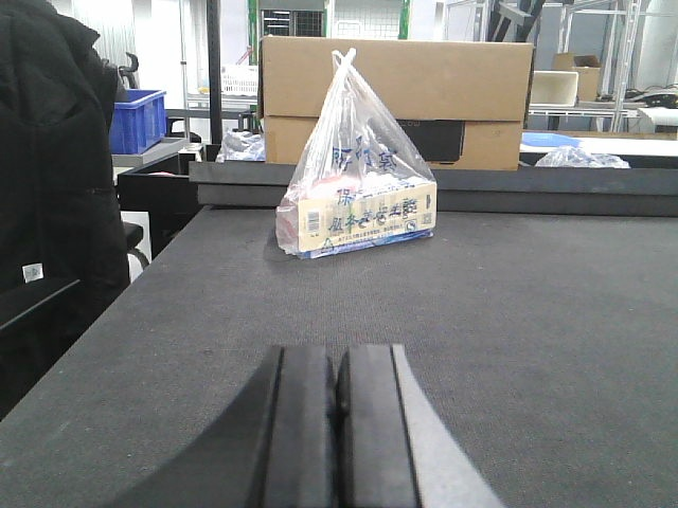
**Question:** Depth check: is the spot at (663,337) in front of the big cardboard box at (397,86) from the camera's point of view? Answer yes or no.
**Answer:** Yes.

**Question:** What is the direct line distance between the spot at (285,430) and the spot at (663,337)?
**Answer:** 52.2 centimeters.

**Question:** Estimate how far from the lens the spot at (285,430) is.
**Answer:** 8.0 centimeters.

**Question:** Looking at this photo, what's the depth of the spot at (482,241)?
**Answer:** 75.2 centimeters.

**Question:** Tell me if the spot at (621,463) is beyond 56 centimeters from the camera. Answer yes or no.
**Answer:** No.

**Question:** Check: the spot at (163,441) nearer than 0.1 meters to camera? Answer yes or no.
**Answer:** No.

